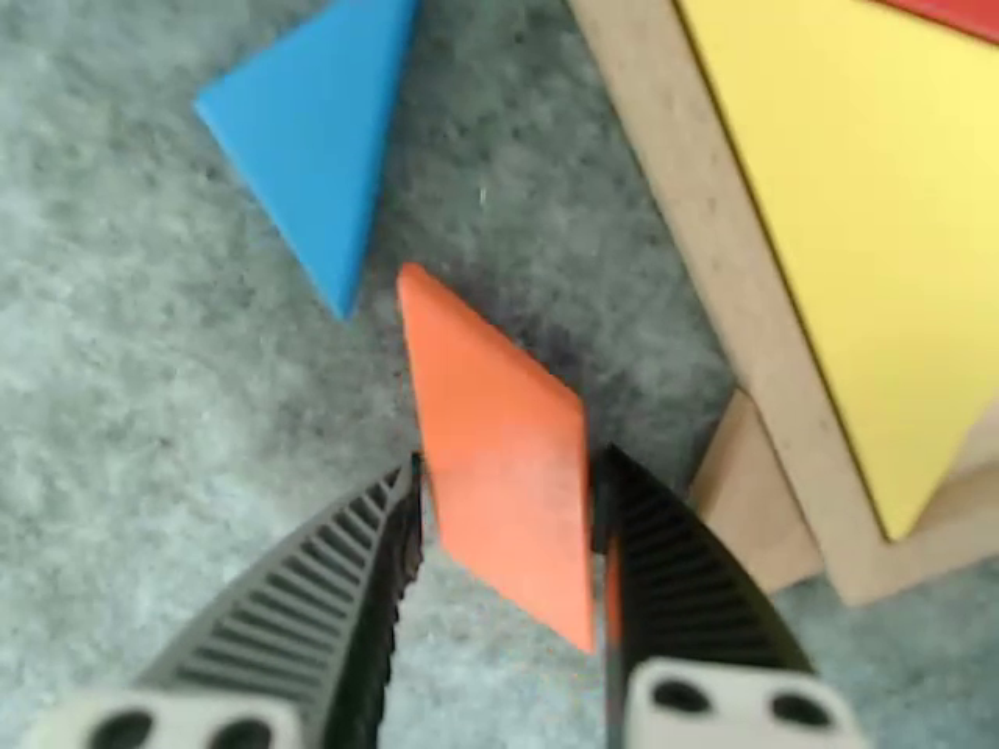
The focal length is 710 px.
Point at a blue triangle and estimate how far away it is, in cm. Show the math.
Position in the image: (314, 127)
Edge pixels: (204, 122), (382, 159)
Apparent size = √((382 - 204)² + (159 - 122)²) = 182 px
Actual size ≈ 2.2 cm
Depth = focal length · actual size / apparent size = 710 · 2.2 / 182 = 8.6 cm
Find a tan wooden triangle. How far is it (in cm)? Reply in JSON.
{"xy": [757, 496], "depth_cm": 11.1}
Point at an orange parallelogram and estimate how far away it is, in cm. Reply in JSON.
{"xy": [500, 459], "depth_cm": 10.7}
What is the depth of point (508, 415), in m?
0.101
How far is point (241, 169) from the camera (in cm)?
9.1
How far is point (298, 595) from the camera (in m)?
0.089
